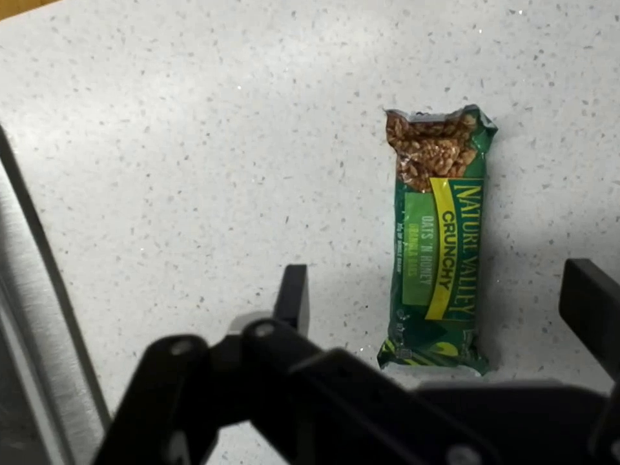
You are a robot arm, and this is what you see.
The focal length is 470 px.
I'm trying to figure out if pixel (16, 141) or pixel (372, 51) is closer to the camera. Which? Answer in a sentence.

Pixel (372, 51) sits closer.

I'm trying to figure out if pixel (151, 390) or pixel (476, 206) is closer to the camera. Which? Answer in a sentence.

Pixel (151, 390) sits closer.

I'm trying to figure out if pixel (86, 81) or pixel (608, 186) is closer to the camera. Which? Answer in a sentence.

Pixel (608, 186) sits closer.

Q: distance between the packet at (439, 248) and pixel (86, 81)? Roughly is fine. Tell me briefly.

Close to 0.20 m.

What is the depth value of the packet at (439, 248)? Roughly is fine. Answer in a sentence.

It's about 0.21 m away.

